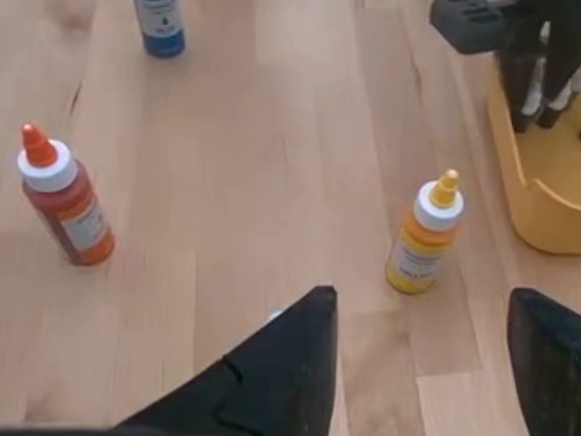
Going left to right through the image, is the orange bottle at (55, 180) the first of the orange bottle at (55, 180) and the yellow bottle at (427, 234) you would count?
Yes.
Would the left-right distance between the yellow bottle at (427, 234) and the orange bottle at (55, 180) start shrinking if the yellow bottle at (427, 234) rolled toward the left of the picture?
Yes.
